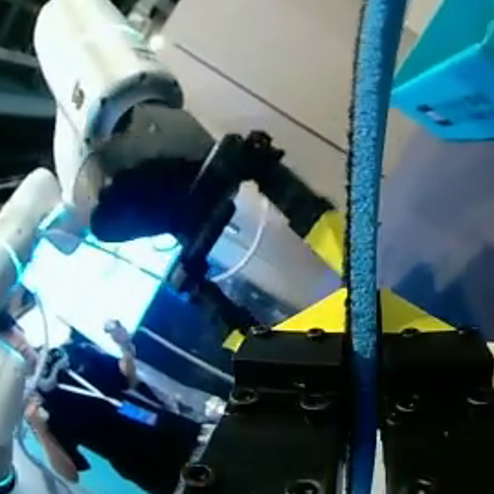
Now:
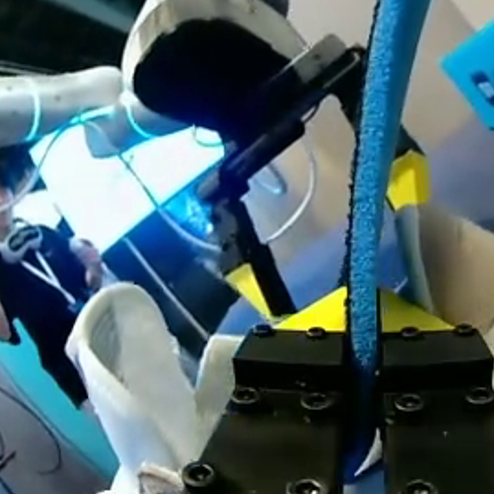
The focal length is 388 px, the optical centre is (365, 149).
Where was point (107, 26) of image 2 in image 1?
[36, 118]
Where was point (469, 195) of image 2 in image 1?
[448, 220]
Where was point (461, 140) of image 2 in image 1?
[418, 152]
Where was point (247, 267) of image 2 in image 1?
moved
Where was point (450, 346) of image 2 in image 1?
on the gripper
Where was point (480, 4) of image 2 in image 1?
out of view
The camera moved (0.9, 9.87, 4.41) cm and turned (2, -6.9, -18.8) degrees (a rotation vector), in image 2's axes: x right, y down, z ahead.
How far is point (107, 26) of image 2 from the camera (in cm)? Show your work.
In image 1: (36, 118)
Lens distortion: too large to triangulate
Depth ≈ 464.0 cm
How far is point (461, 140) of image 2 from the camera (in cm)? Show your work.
In image 1: (418, 152)
Lens distortion: small
Without the rotation = (418, 152) rotated by (-2, 6.9, 18.8) degrees = (460, 191)
Disparity in y = 191 − 140 = 51 px
Pixels from centre = 191 − 149 = 42 px
Depth = (focal length × move down − pixels from centre × move ahead) / disparity = (388 × 9.87 − 42 × 4.41) / 51 = (3829.56 − 185.22) / 51 = 3644.34 / 51 = 71.5 cm
